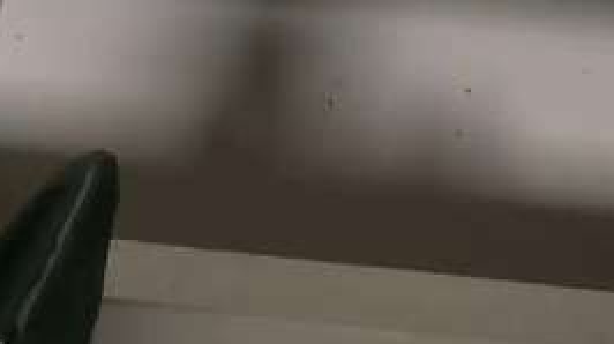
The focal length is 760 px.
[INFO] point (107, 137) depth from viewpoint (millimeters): 312
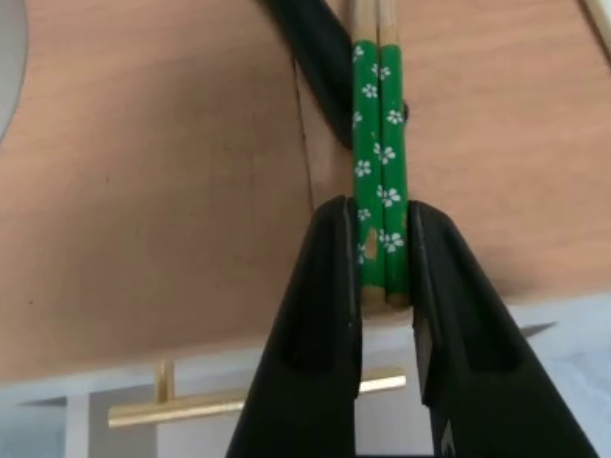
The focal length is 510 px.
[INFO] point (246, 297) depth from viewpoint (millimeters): 142
